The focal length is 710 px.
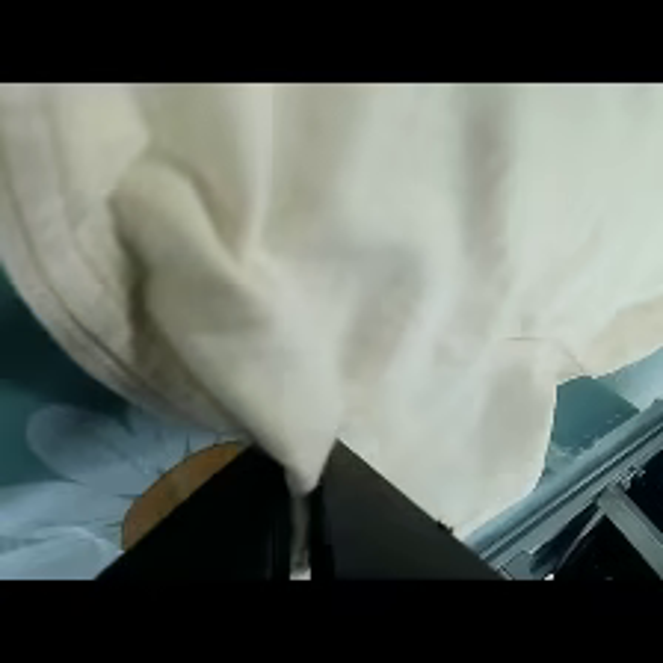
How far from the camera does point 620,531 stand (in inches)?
23.05

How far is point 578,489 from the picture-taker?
51.3 centimetres

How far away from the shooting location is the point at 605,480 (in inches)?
21.72

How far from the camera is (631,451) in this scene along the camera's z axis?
554 mm

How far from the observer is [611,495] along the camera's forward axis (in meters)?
0.580

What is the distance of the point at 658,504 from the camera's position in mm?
604
